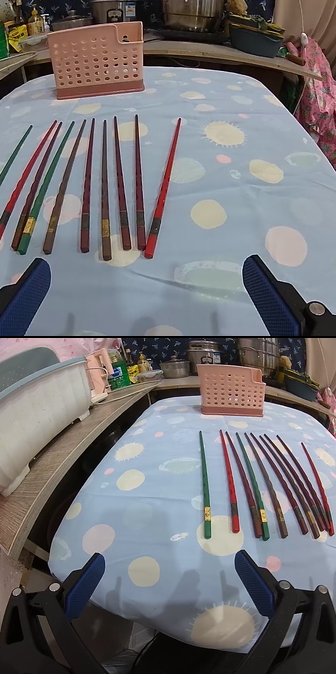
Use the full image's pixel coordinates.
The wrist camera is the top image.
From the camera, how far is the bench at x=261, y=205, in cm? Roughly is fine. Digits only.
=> 24
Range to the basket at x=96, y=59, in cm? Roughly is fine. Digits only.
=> 42
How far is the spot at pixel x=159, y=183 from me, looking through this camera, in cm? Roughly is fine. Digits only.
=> 26
